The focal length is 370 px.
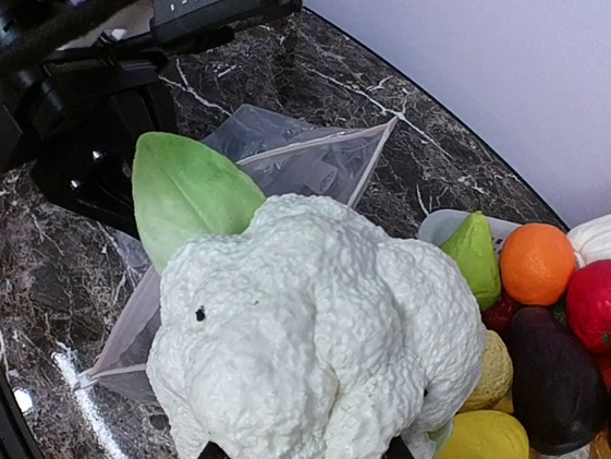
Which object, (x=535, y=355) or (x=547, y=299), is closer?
(x=535, y=355)

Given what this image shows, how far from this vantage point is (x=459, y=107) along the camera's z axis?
1.869 feet

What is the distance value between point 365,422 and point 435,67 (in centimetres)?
62.2

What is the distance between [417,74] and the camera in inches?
23.56

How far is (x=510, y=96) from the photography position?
0.484 m

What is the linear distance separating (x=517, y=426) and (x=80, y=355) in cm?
38.4

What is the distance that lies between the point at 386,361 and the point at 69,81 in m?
0.134

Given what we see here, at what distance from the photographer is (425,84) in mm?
597

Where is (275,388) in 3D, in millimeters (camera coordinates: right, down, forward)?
(-6, 31, 67)

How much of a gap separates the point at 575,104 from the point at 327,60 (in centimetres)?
39.5

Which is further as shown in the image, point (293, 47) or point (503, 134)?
point (293, 47)

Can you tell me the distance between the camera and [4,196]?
38.1cm

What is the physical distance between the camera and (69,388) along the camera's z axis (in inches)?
11.48

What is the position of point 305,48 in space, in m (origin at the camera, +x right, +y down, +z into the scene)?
(0.000, -0.312, 0.594)

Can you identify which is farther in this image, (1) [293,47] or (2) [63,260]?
(1) [293,47]

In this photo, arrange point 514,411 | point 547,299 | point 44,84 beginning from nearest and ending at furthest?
point 44,84
point 514,411
point 547,299

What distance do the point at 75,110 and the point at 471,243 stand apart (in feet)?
0.955

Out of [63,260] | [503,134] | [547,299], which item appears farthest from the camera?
[503,134]

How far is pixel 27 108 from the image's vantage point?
103 millimetres

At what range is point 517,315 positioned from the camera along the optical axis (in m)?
0.278

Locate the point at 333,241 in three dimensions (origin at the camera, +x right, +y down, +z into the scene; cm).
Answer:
(0.7, 0.3, 9.2)

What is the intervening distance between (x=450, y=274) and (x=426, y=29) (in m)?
0.581

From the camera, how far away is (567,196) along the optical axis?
479 millimetres
